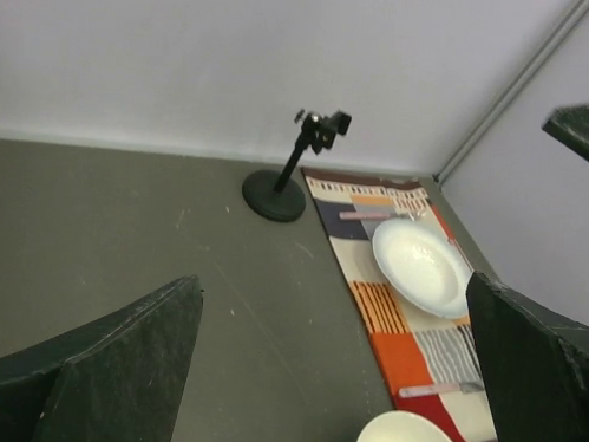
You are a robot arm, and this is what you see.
From point 390,110, how far is point 185,428?
A: 17 cm
B: 34 cm
C: 69 cm
D: 9 cm
Answer:
C
At what distance from the camera does point 257,71 appear?
A: 75 cm
B: 23 cm
C: 41 cm
Answer:
A
what is distance of point 200,180 to the camera
A: 29 cm
B: 47 cm
C: 76 cm
Answer:
C
With point 185,428 as zero, what's the depth of point 390,110?
A: 43 cm
B: 21 cm
C: 5 cm
D: 11 cm
Answer:
A
